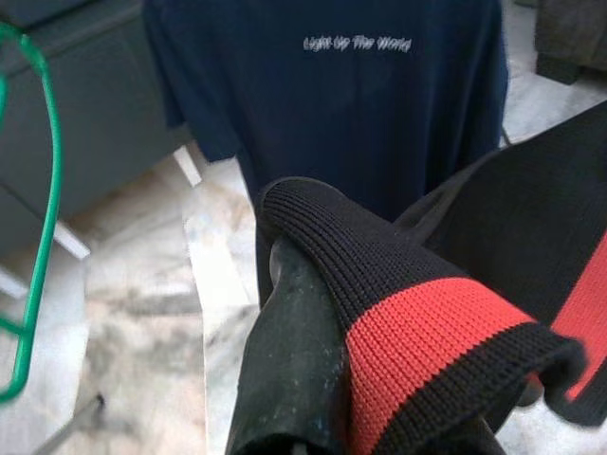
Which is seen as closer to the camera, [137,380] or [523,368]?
[523,368]

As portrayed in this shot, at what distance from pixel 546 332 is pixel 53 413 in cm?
110.2

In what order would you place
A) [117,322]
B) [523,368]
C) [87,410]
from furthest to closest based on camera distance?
[117,322]
[87,410]
[523,368]

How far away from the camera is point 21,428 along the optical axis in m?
0.876

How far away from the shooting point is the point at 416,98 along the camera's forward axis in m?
0.461

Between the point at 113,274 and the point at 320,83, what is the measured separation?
89.8cm

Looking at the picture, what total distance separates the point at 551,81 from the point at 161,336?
142.0 cm

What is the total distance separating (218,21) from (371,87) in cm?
19.3

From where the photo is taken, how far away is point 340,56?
44.3cm

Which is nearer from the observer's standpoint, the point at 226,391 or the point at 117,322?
the point at 226,391

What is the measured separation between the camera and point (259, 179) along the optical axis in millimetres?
628

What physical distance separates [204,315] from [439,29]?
0.814 m

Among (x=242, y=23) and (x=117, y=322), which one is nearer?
(x=242, y=23)

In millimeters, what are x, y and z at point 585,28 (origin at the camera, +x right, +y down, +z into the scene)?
(795, -570, 1073)

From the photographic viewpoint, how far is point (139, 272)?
1.088 metres

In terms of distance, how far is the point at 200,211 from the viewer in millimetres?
1191

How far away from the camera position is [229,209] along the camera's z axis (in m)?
1.174

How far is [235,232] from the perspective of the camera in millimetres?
1118

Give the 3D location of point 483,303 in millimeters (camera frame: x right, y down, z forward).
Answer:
(31, 12, 65)

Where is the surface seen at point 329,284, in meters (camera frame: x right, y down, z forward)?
(0.004, 0.009, 0.066)

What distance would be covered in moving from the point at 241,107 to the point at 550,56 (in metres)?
1.182

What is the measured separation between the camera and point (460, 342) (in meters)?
0.066

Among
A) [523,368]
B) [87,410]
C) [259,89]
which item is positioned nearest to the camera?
[523,368]
